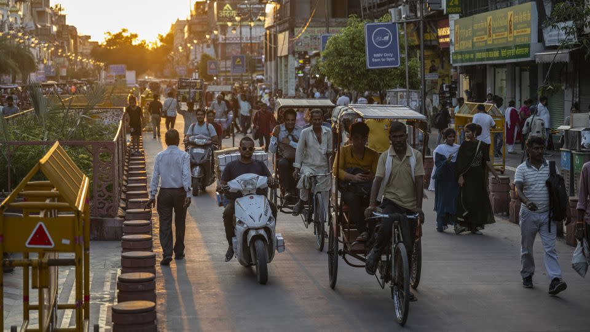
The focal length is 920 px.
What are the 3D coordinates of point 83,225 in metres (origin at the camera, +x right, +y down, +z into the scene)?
(-1.33, 0.38, 5.74)

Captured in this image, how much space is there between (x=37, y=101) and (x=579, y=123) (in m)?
9.52

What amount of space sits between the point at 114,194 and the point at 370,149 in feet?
15.5

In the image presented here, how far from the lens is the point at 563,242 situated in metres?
12.5

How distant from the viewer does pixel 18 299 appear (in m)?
8.99

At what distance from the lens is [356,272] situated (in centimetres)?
1044

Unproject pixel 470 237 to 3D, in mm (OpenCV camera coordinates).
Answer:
(2504, 1013, 13078)

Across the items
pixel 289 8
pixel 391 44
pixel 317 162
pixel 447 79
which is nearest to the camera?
pixel 317 162

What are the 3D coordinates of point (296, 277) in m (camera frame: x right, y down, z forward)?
(0.02, 1.23, 10.09)

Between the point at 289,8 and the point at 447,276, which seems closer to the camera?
the point at 447,276

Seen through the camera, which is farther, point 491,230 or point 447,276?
point 491,230

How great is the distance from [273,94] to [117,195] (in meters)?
39.3

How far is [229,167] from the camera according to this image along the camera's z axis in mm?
10453

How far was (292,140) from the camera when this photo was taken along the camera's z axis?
1386cm

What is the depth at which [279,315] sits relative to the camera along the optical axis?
830 cm

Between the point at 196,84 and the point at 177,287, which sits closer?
the point at 177,287

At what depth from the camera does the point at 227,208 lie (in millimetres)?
10359

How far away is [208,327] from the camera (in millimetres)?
7887

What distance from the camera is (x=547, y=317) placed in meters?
8.28

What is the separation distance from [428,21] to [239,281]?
104ft

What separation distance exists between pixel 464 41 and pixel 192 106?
10.5 metres

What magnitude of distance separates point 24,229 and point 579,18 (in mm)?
9142

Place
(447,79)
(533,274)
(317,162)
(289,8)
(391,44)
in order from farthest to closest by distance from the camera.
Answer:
(289,8), (447,79), (391,44), (317,162), (533,274)
